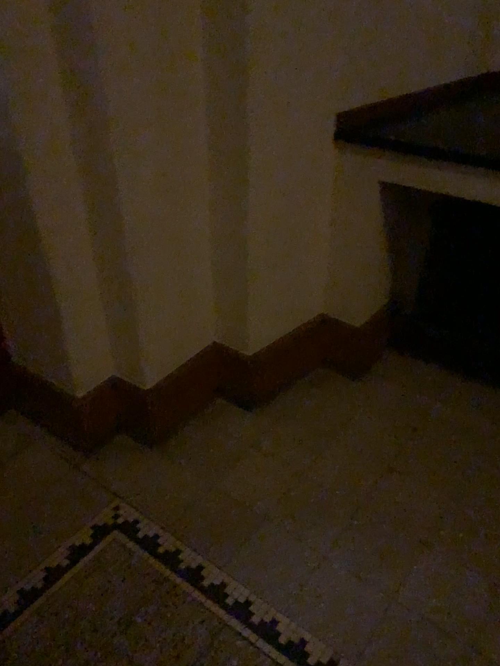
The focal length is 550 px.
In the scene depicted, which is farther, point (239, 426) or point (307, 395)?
point (307, 395)

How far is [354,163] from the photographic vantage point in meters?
1.76

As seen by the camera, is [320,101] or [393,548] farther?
[320,101]

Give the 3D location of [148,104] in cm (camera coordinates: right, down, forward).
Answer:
(-24, -54, 134)

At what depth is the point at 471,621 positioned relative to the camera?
4.45 ft

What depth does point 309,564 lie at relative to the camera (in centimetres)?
148

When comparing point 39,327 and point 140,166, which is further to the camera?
point 39,327

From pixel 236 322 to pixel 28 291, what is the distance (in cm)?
67

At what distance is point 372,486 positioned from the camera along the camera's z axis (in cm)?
170

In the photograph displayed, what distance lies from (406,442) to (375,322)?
48 centimetres

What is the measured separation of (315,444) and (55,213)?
1089 millimetres

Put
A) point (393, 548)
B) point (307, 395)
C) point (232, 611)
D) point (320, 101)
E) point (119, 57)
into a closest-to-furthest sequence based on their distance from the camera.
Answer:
1. point (119, 57)
2. point (232, 611)
3. point (393, 548)
4. point (320, 101)
5. point (307, 395)

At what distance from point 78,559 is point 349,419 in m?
0.99

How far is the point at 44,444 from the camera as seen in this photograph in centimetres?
185

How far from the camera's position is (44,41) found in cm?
123

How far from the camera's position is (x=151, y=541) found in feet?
5.05

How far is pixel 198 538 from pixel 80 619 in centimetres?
35

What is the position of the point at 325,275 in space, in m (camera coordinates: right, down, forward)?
(0.28, -0.19, 2.04)

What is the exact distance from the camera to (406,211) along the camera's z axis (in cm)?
203

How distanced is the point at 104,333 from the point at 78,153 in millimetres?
541

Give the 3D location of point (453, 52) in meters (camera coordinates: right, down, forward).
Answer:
(0.75, -1.01, 2.02)

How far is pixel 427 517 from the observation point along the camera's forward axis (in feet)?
5.27

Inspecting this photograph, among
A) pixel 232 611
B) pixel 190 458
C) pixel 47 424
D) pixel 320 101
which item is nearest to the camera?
pixel 232 611
